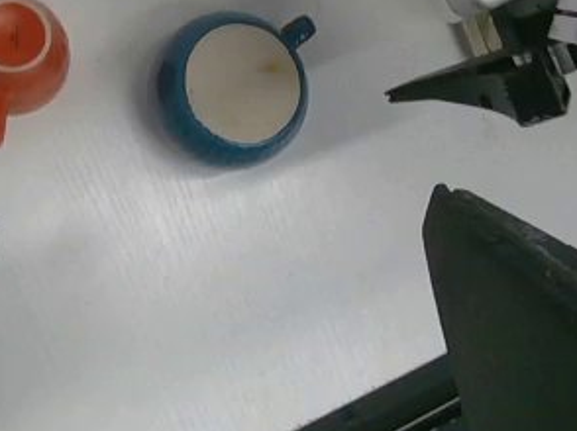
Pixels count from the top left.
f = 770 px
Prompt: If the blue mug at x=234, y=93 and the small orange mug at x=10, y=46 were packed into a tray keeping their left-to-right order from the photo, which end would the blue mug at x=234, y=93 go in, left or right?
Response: right

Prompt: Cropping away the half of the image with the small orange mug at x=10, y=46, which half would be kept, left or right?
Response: right

